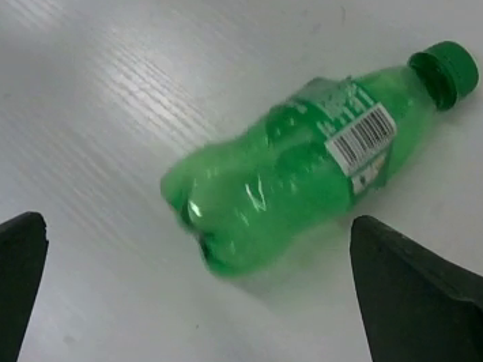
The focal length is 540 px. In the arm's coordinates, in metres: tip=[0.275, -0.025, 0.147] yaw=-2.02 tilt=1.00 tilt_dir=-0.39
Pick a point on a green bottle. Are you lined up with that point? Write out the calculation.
Green bottle: pixel (327, 147)
Going straight down, the gripper lands at: (218, 226)
Offset right in the picture ≈ 0.045 m
Offset up in the picture ≈ 0.033 m
Picture right, in the arm's axes = (cos(yaw), sin(yaw)) = (cos(-2.02), sin(-2.02)) = (-0.434, -0.901)
Picture up, in the arm's axes = (-sin(yaw), cos(yaw)) = (0.901, -0.434)
Move = offset right * picture right + offset up * picture up = 0.045 * (-0.434, -0.901) + 0.033 * (0.901, -0.434) = (0.010, -0.055) m
Target = tip + move = (0.275, -0.025) + (0.010, -0.055) = (0.285, -0.080) m
Distance to move = sqrt(0.010^2 + (-0.055)^2) = 0.056 m
Lined up (within 0.02 m)? 0.056 >= 0.02, so no
